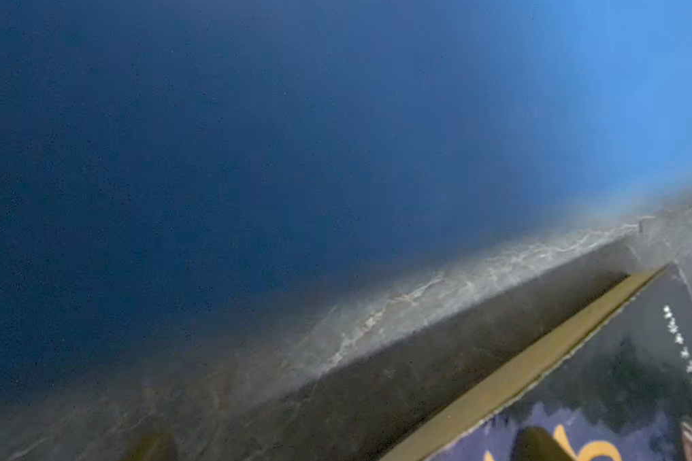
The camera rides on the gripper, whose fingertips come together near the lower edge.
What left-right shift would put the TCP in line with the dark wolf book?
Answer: Laterally, the dark wolf book lies away from the gripper tips by 101 mm to the right.
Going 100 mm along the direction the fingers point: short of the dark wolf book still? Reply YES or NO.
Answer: NO.
